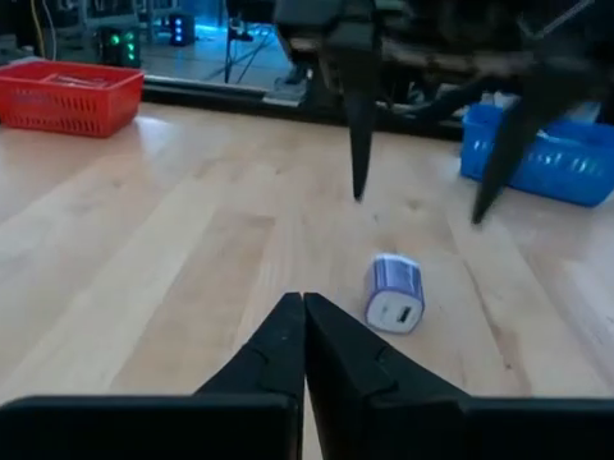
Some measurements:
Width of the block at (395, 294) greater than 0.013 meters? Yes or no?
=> yes
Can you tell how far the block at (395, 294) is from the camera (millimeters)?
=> 219 millimeters
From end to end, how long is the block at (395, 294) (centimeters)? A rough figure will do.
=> 4 centimeters
